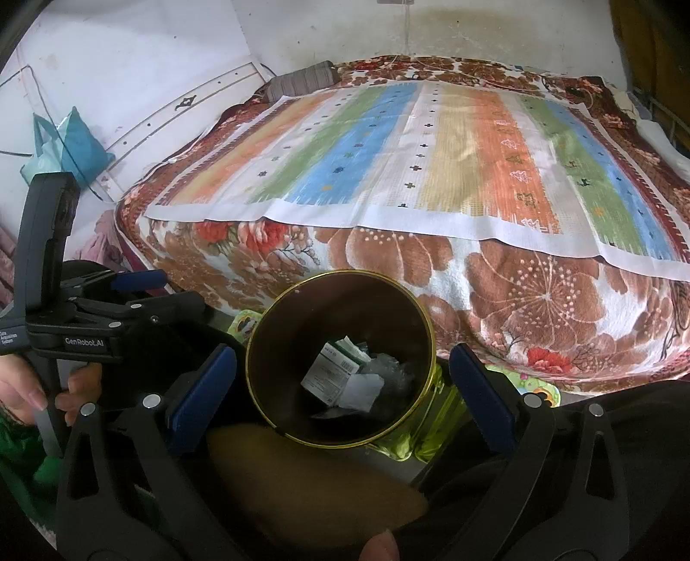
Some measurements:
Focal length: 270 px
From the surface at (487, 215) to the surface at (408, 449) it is 577 millimeters.
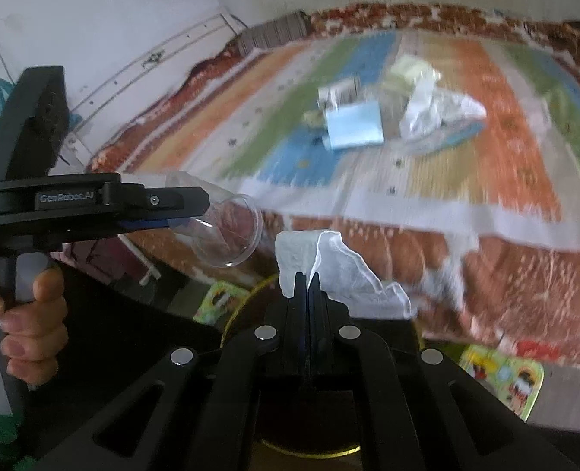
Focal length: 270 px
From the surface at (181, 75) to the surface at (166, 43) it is 226 millimeters.
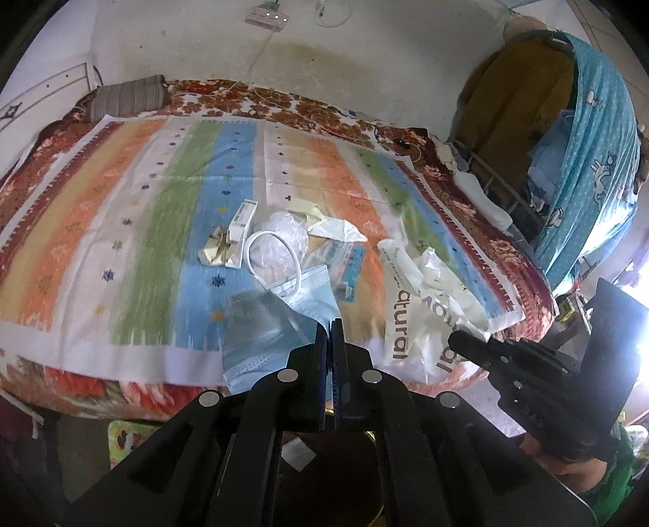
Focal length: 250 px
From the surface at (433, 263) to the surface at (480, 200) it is 1049 millimeters.
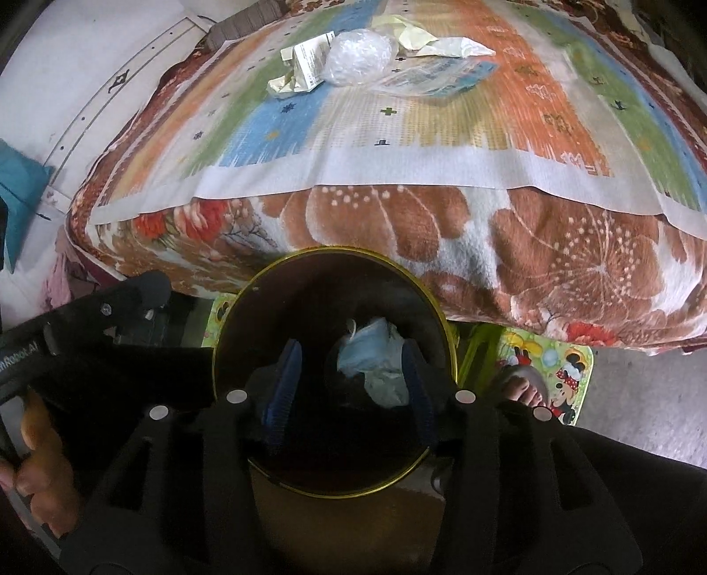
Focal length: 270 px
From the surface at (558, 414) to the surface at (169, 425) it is 538 millimeters.
